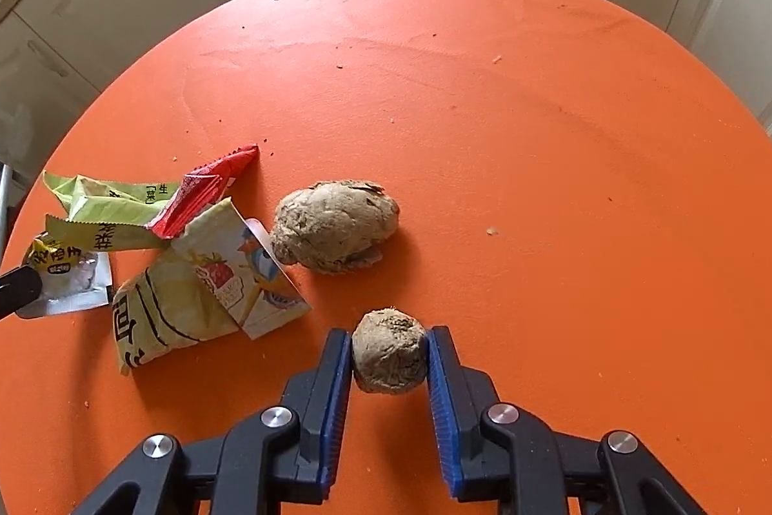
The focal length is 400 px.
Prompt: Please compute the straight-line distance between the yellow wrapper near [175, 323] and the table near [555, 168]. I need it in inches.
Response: 6.3 inches

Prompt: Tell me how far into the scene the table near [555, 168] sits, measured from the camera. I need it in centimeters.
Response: 14.5 centimeters

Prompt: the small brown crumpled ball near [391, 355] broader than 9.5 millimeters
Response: yes

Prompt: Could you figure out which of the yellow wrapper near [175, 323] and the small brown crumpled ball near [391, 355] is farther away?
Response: the yellow wrapper

